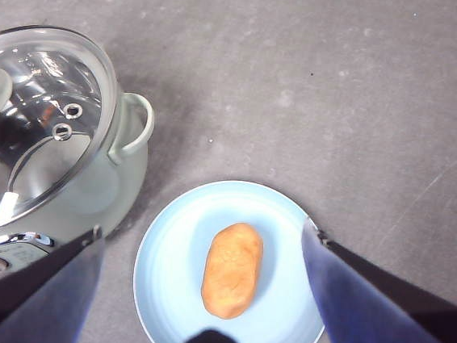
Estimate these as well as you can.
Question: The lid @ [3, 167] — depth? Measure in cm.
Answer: 45.7 centimetres

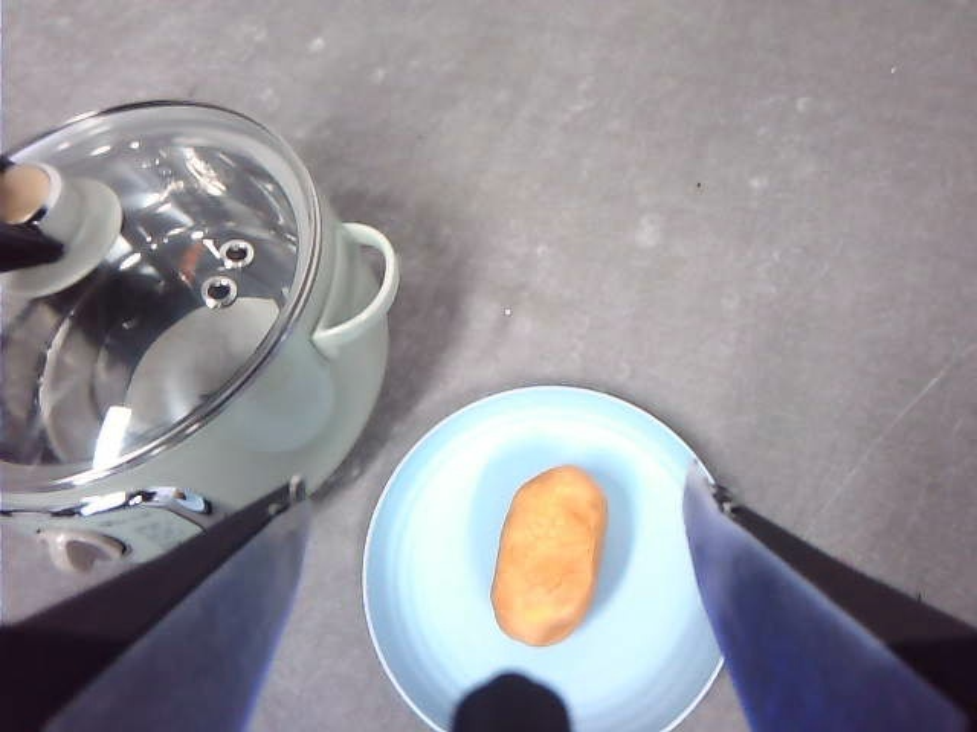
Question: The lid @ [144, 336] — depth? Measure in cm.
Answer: 47.0 centimetres

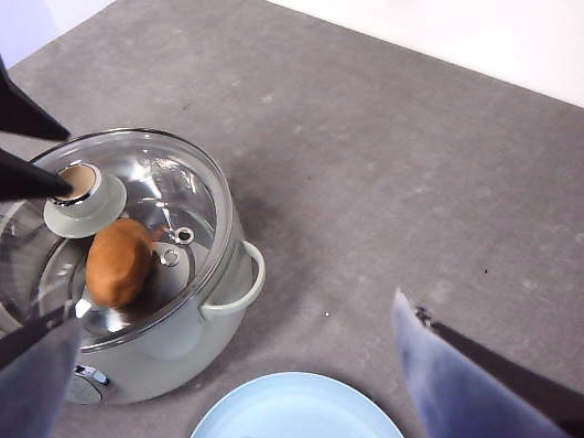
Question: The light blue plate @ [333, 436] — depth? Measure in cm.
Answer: 43.3 centimetres

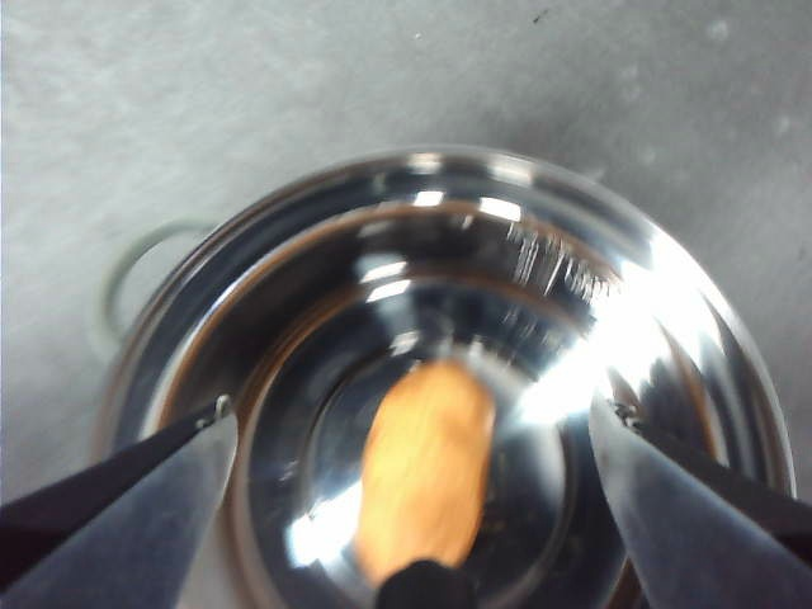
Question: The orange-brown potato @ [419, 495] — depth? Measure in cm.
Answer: 13.0 centimetres

